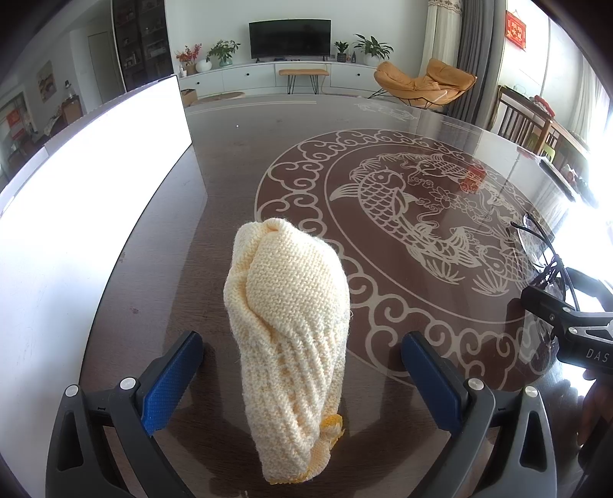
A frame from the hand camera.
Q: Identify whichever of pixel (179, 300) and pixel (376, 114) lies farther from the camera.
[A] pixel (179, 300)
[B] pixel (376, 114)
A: [B]
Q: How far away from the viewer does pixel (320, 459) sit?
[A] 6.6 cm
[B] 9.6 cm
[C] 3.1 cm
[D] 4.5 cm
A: [A]
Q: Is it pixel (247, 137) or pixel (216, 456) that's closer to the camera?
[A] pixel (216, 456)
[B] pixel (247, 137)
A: [A]
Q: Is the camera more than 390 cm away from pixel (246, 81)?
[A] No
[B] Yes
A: [A]
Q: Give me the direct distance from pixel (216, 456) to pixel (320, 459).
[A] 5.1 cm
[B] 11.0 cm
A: [A]
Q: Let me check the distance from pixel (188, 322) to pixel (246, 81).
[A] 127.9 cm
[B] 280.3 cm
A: [B]
